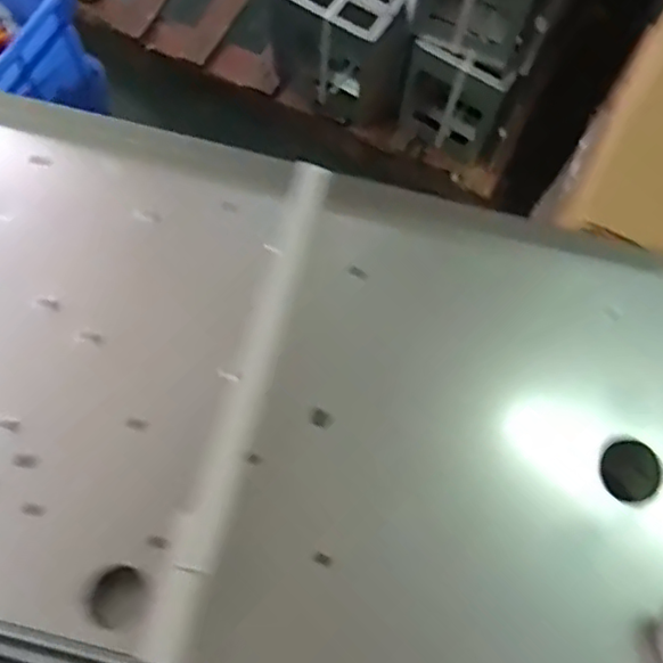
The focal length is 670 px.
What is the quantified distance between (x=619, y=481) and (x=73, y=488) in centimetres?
24.8

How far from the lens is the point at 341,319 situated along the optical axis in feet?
1.338

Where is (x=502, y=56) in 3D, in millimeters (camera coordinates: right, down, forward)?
(314, -505, 1241)

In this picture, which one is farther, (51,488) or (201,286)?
(201,286)

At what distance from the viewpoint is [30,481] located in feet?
0.940

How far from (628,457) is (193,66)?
146.8 centimetres

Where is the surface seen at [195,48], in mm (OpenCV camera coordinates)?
(-315, -650, 1547)

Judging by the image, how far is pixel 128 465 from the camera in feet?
0.969

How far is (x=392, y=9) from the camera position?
4.193 ft

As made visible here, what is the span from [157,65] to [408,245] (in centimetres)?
135.3

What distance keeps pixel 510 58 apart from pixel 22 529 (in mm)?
1214

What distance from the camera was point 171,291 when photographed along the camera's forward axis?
34.3 cm

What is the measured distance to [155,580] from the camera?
274 millimetres

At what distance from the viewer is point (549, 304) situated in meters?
0.395

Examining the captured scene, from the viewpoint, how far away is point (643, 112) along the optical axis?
1.809 feet

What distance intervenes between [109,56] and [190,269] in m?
1.409

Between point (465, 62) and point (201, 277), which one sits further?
point (465, 62)

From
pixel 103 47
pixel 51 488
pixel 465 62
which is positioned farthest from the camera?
pixel 103 47

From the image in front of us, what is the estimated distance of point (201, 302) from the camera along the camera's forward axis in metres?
0.340

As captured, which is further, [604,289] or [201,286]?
[604,289]

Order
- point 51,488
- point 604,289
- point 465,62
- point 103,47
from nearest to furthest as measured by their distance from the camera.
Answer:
point 51,488, point 604,289, point 465,62, point 103,47

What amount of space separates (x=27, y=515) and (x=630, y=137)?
50.6 centimetres

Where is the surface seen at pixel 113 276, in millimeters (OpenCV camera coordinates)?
(-113, -28, 344)
